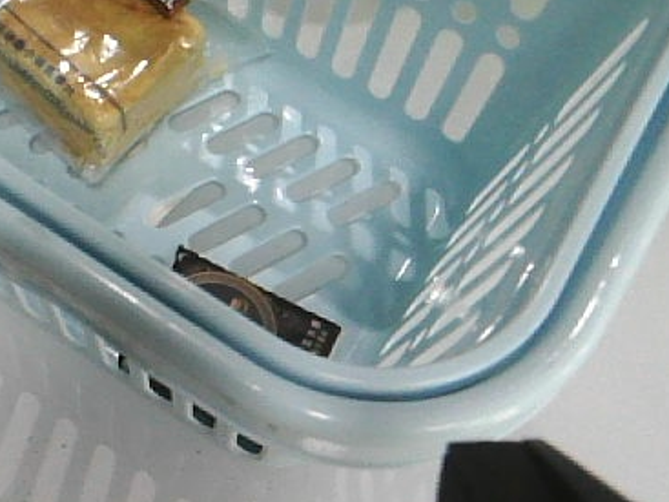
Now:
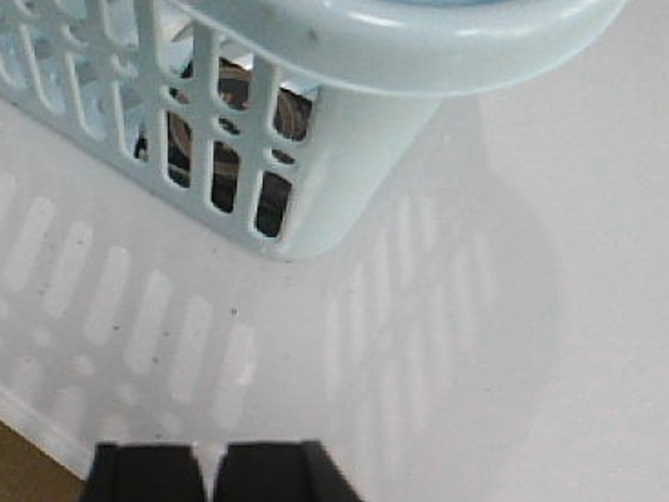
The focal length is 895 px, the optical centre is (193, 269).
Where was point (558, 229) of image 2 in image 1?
[540, 422]
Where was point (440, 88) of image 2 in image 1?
[400, 465]
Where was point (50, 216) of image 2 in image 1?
[34, 416]
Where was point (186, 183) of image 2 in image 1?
[169, 392]
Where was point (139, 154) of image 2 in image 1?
[121, 367]
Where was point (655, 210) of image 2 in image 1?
[636, 400]
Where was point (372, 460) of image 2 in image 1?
out of view
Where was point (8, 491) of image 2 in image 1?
out of view
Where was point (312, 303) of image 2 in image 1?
out of view
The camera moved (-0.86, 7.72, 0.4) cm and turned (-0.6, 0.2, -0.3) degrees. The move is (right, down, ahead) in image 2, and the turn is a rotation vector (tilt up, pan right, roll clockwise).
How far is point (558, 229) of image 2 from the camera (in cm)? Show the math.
Same point in image 1: (540, 422)
Lens distortion: small
Without the rotation = (540, 422) rotated by (0.6, -0.2, 0.3) degrees = (535, 414)
Disparity in y = 414 - 229 = 185 px
Pixels from centre = 414 - 269 = 145 px
Depth = (focal length · move down - pixels from centre · move ahead) / disparity = (895 · 7.72 - 145 · 0.4) / 185 = (6909.4 - 58) / 185 = 6851.4 / 185 = 37.0 cm
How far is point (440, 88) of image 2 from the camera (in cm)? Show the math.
Same point in image 1: (400, 465)
Lens distortion: small
Without the rotation = (400, 465) rotated by (0.6, -0.2, 0.3) degrees = (395, 456)
Disparity in y = 456 - 88 = 368 px
Pixels from centre = 456 - 269 = 187 px
Depth = (focal length · move down - pixels from centre · move ahead) / disparity = (895 · 7.72 - 187 · 0.4) / 368 = (6909.4 - 74.8) / 368 = 6834.6 / 368 = 18.6 cm
